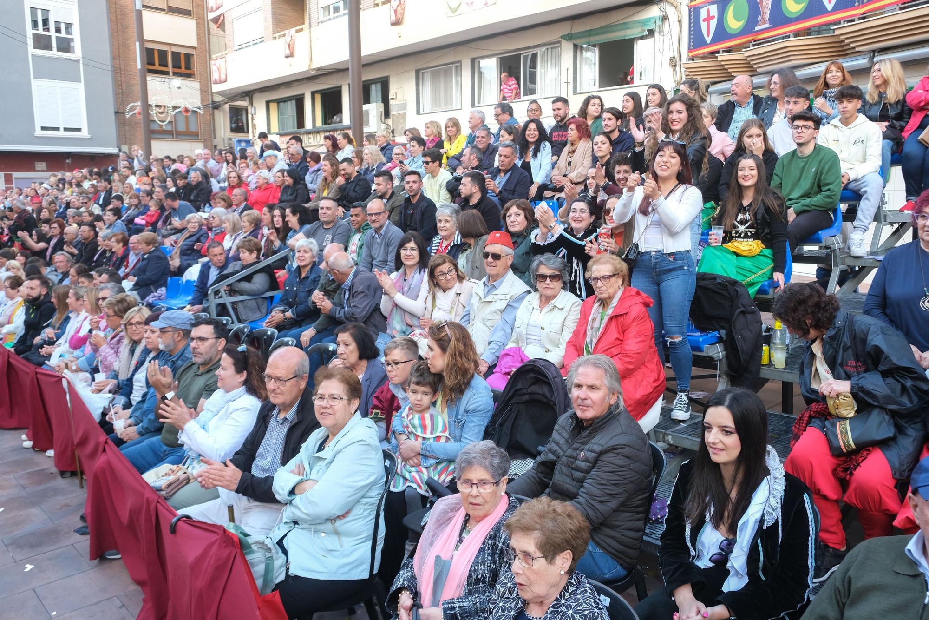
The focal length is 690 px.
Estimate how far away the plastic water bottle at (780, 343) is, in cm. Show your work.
Edges: (780, 321), (774, 367)
Actual size: about 32.5 cm
Size in pixels = sqrt((780 - 774)^2 + (367 - 321)^2) = 46 px
Distance from the camera = focal length * actual size / size in pixels = 690 * 32.5 / 46 = 487.5 cm
